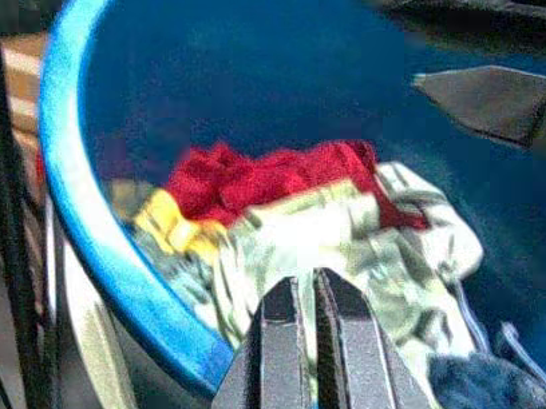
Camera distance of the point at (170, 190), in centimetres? Roughly 35.8 cm.
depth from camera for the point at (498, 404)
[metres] 0.294 m, roughly.
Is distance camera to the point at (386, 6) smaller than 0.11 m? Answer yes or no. no
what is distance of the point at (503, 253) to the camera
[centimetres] 38.4 cm or so.
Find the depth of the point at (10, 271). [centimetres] About 44.5 cm from the camera.
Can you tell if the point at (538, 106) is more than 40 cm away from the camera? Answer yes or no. no
